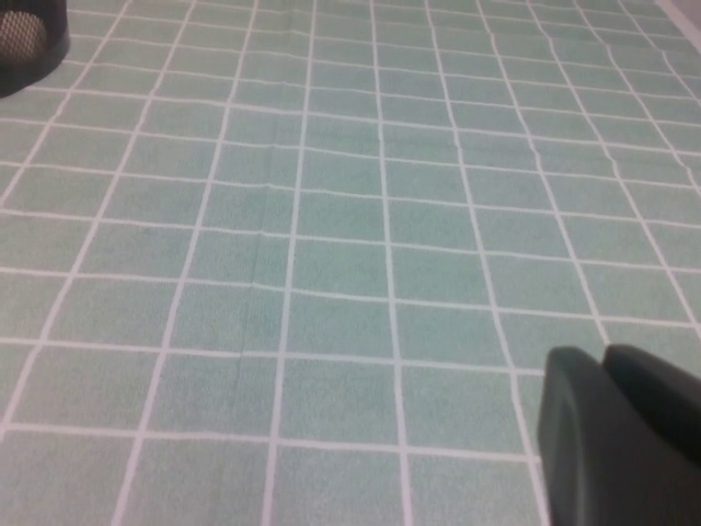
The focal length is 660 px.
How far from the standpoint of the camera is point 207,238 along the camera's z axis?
33.7 cm

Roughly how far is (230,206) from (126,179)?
0.061 m

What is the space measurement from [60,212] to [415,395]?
0.203 meters

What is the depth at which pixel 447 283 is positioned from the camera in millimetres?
330

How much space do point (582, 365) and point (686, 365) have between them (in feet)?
0.758

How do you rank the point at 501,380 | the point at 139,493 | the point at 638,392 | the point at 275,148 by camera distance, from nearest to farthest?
the point at 638,392 < the point at 139,493 < the point at 501,380 < the point at 275,148

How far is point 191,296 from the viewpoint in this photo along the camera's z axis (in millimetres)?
306

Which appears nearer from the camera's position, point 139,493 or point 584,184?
point 139,493

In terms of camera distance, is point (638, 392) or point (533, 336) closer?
point (638, 392)

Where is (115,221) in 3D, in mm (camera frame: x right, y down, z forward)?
(-118, -28, 339)

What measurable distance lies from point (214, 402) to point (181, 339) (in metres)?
0.037

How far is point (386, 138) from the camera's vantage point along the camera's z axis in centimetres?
42.5

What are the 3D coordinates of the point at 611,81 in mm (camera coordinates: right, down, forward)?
(203, -151, 518)

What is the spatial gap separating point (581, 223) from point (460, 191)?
70mm

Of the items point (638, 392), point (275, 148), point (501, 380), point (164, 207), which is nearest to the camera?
point (638, 392)

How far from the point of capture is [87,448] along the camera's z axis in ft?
0.800

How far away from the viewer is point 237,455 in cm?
24.7

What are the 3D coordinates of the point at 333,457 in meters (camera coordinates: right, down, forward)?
(-0.006, 0.068, 0.251)

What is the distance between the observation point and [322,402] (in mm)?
269

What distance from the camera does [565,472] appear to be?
0.336 feet

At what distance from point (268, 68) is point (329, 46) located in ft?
0.207

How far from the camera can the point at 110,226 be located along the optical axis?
1.102 ft

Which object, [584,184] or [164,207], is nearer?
[164,207]
